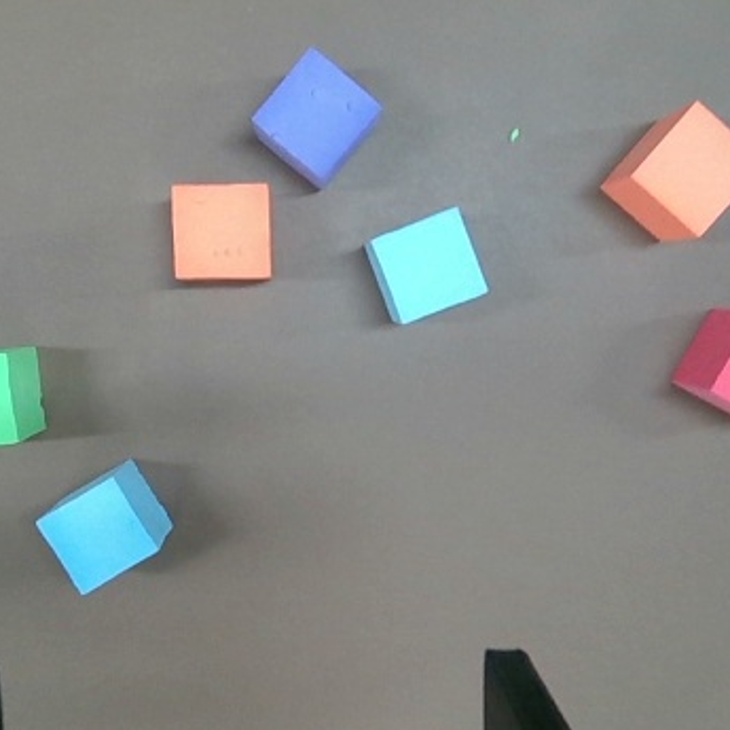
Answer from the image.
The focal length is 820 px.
(1) right or left: which way should the blue cube @ 318,113 be moved, in this photo, to come into line with the gripper? Return JSON.
Solution: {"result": "left"}
(2) Which lateral side of the fingertips, as seen in the photo, is the light blue block @ 426,265 on? Return JSON.
Solution: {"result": "right"}
(3) Gripper should back off from the blue cube @ 318,113. Down or up in the image? Return JSON.
Solution: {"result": "down"}
(4) Would the fingertips end up short of the blue cube @ 318,113 if the gripper moved forward exactly 20 in? Return JSON.
Solution: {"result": false}
